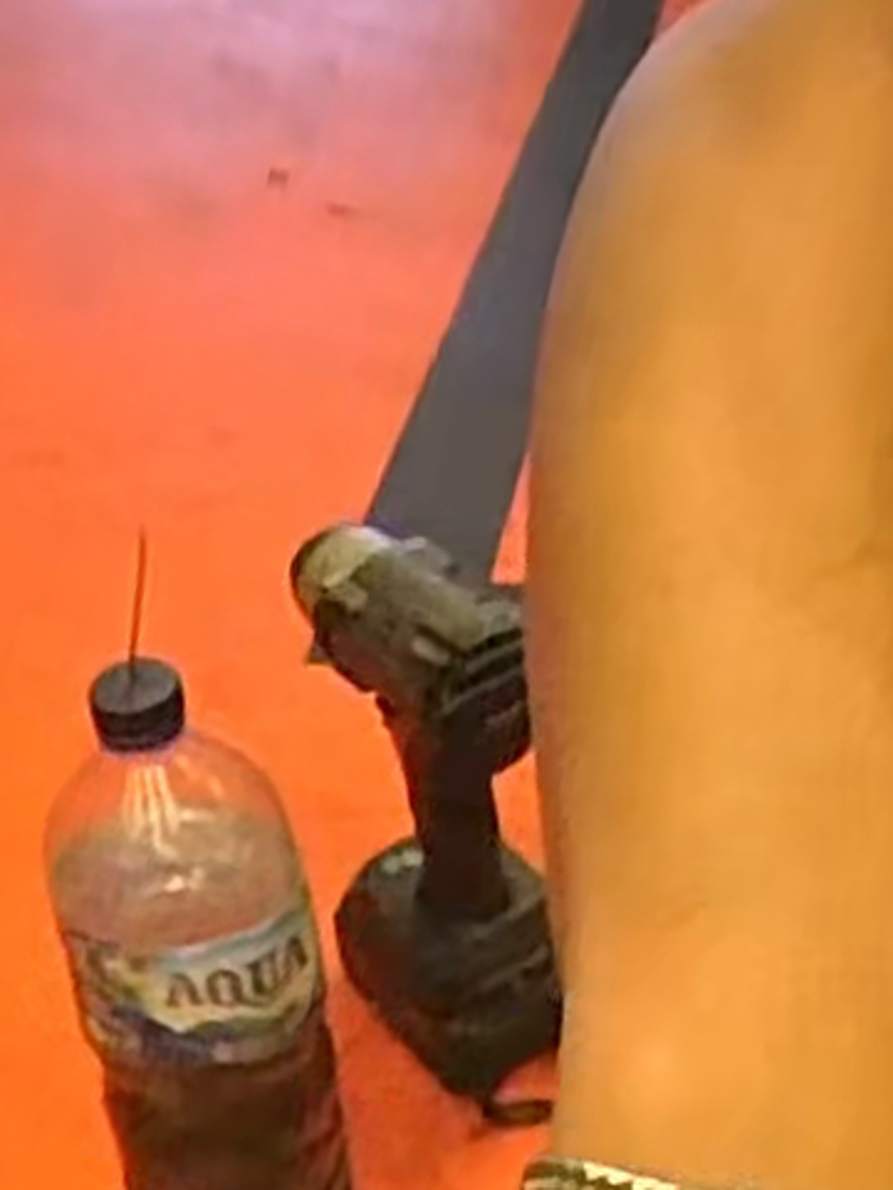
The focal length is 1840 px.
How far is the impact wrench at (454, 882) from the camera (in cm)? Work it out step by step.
Opposite edges: (419, 537), (500, 1125)
Actual size across the view: about 26.7 cm
Size in pixels = sqrt((500 - 419)^2 + (1125 - 537)^2) = 594 px
Depth = focal length * actual size / size in pixels = 1840 * 26.7 / 594 = 82.7 cm
